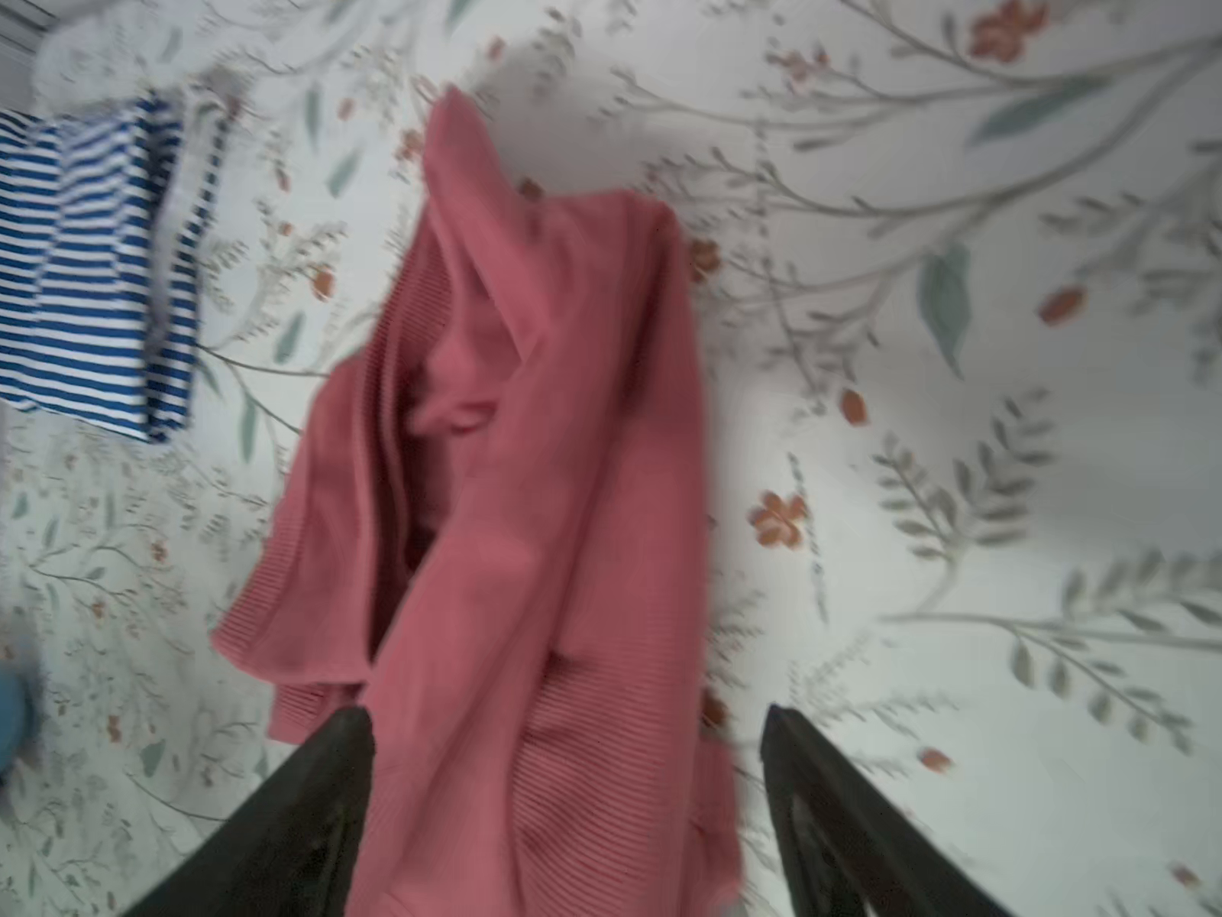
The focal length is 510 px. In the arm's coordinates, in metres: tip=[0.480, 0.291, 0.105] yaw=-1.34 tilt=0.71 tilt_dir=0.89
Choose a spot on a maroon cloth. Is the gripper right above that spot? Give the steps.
Maroon cloth: pixel (474, 590)
Going straight down, the gripper lands at: (659, 662)
Offset right in the image ≈ -0.045 m
Offset up in the image ≈ 0.019 m
Image right, in the arm's axes = (cos(yaw), sin(yaw)) = (cos(-1.34), sin(-1.34)) = (0.229, -0.973)
Image up, in the arm's axes = (-sin(yaw), cos(yaw)) = (0.973, 0.229)
Move = offset right × image right + offset up × image up = -0.045 × (0.229, -0.973) + 0.019 × (0.973, 0.229) = (0.008, 0.048) m
Goal = tip + move = (0.480, 0.291) + (0.008, 0.048) = (0.488, 0.339) m
Distance to move = √(0.008² + 0.048²) = 0.049 m
Lined up (within 0.02 m)? 0.049 ≥ 0.02, so no
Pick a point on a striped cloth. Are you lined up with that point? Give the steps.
Striped cloth: pixel (66, 322)
Going straight down, the gripper lands at: (659, 662)
Offset right in the image ≈ -0.355 m
Offset up in the image ≈ 0.135 m
Image right, in the arm's axes = (cos(yaw), sin(yaw)) = (cos(-1.34), sin(-1.34)) = (0.229, -0.973)
Image up, in the arm's axes = (-sin(yaw), cos(yaw)) = (0.973, 0.229)
Move = offset right × image right + offset up × image up = -0.355 × (0.229, -0.973) + 0.135 × (0.973, 0.229) = (0.050, 0.376) m
Goal = tip + move = (0.480, 0.291) + (0.050, 0.376) = (0.530, 0.667) m
Distance to move = √(0.050² + 0.376²) = 0.379 m
Lined up (within 0.02 m)? 0.379 ≥ 0.02, so no
